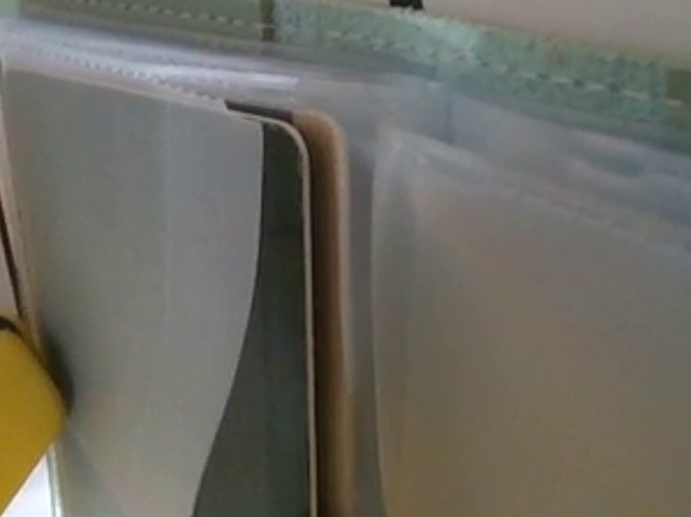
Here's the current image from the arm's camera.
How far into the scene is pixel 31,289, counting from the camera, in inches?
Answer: 5.7
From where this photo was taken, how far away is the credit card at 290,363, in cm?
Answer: 9.4
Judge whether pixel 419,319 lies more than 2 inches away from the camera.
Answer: yes
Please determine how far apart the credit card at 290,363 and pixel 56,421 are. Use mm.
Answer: 45
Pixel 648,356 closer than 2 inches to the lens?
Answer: no
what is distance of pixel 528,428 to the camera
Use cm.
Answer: 7.9
